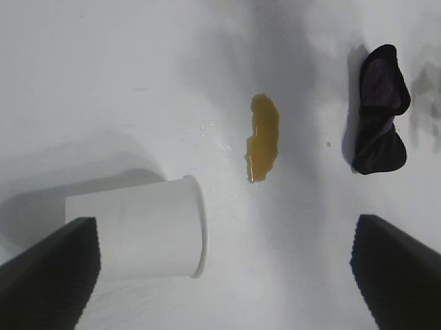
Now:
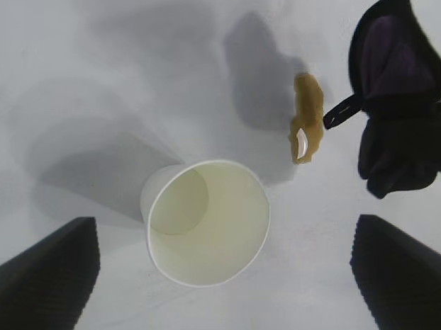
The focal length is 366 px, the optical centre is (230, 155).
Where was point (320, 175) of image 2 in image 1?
[274, 192]
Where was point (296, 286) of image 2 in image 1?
[249, 299]
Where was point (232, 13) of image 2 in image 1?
[192, 34]
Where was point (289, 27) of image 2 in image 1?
[247, 50]
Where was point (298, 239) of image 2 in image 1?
[252, 255]
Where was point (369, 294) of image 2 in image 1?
on the gripper
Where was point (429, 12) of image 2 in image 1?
[375, 38]
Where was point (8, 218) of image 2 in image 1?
out of view
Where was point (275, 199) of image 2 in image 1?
[231, 217]
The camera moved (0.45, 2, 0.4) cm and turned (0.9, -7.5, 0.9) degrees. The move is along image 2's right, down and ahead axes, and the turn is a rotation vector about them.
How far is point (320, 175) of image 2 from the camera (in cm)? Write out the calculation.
Match in image 1: (274, 192)
Lens distortion: small
With the camera's turn undone = (274, 192) rotated by (-0.9, 7.5, -0.9) degrees = (324, 198)
Parallax in y = 198 - 175 = 23 px
Pixels from centre = 198 - 155 = 43 px
Depth = (focal length * move down - pixels from centre * move ahead) / parallax = (366 * 2 - 43 * 0.4) / 23 = (732 - 17.2) / 23 = 714.8 / 23 = 31.1 cm
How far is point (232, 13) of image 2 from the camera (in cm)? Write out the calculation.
Match in image 1: (192, 34)
Lens distortion: small
With the camera's turn undone = (192, 34) rotated by (-0.9, 7.5, -0.9) degrees = (238, 41)
Parallax in y = 41 - 13 = 28 px
Pixels from centre = 41 - 155 = -114 px
Depth = (focal length * move down - pixels from centre * move ahead) / parallax = (366 * 2 - (-114) * 0.4) / 28 = (732 - (-45.6)) / 28 = 777.6 / 28 = 27.8 cm
